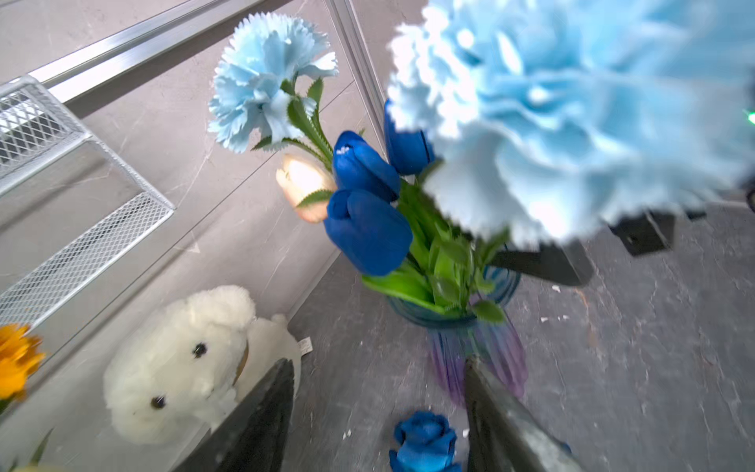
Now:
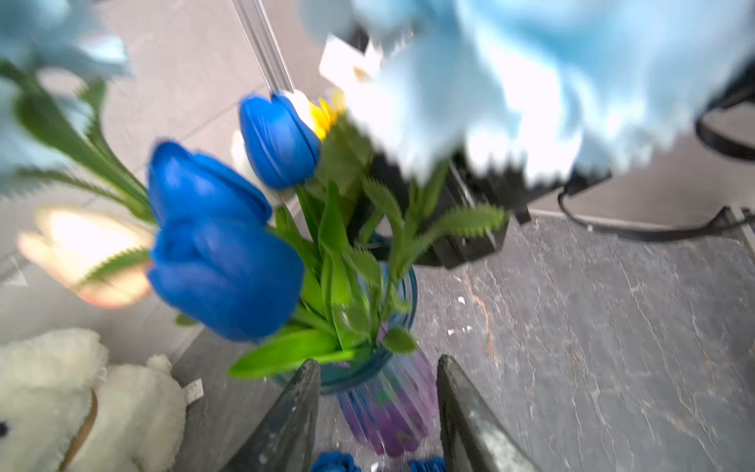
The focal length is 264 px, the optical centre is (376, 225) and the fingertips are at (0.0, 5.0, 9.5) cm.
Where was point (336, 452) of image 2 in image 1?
[430, 412]
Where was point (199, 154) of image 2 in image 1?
[359, 147]
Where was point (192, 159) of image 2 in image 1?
[354, 152]
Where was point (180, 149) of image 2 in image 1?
[351, 139]
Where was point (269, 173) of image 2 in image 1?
[399, 164]
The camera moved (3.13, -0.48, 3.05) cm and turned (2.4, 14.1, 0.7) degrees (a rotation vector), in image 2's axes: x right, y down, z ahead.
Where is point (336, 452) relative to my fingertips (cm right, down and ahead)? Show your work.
Same point in image 1: (430, 412)
Lens distortion: small
Corrected for the turn = (430, 412) rotated by (-2.4, -14.1, -0.7) degrees = (367, 425)
Disparity in x = 367 - 336 = 31 px
Pixels from centre = 367 - 376 = -9 px
Depth = (focal length * move right - pixels from centre * move ahead) / disparity = (264 * 3.13 - (-9) * 3.05) / 31 = (826.32 - (-27.45)) / 31 = 853.77 / 31 = 27.5 cm
Right of the camera: about -4.2 cm
Down from the camera: about 22.1 cm
From the fingertips = (right, down, depth) - fingertips = (-4.2, 22.1, 27.5) - (0.0, 5.0, 9.5) = (-4.2, 17.1, 18.0) cm
Between the fingers? no
